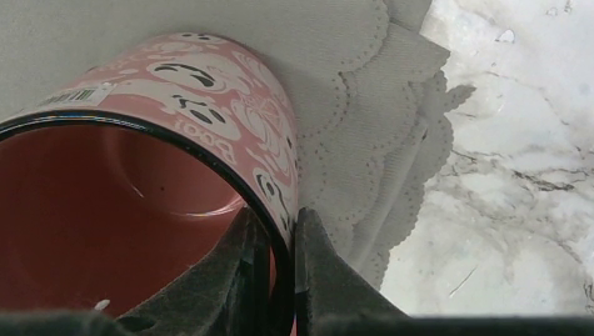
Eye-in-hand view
Is the gap between the camera and the spot at pixel (479,305) smaller than 69 cm? Return a boolean. True
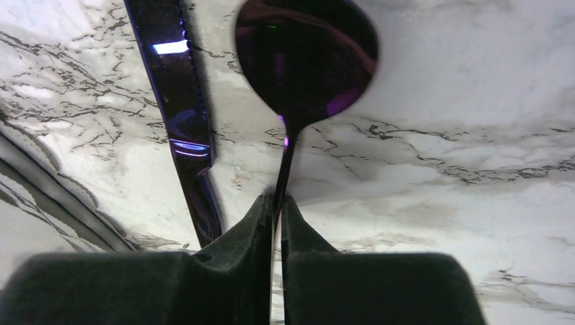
Is the gap between the camera and the spot at pixel (333,30) smaller than 15 cm? Return a boolean. True
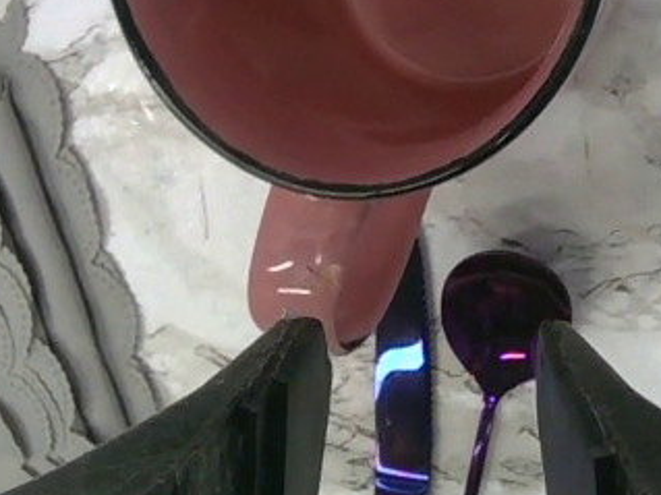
Is the gap between the camera and the spot at pixel (643,477) smaller than 4 cm? Return a boolean. False
